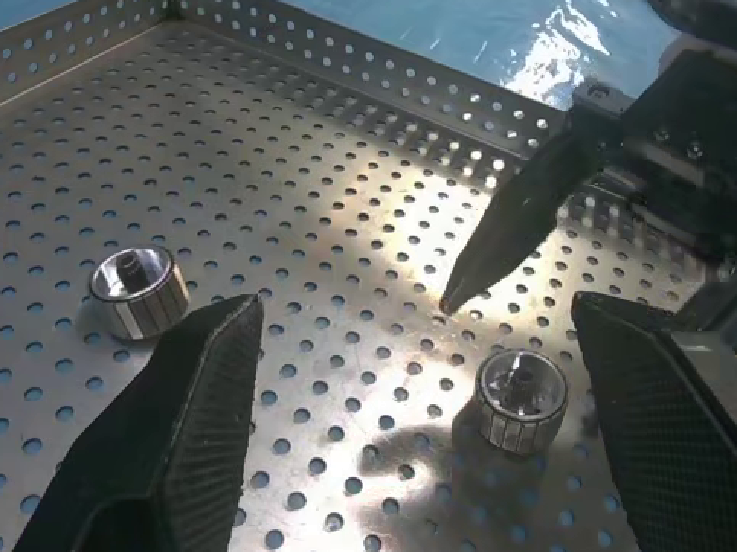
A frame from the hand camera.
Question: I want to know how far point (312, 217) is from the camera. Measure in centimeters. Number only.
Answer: 30.3

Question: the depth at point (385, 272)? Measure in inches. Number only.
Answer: 11.2

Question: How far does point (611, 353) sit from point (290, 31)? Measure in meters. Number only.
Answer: 0.353

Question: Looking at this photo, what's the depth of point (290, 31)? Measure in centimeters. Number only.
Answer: 38.6

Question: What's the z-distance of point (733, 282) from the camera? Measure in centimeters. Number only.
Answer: 16.1

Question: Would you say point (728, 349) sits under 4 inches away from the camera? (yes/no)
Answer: Yes.

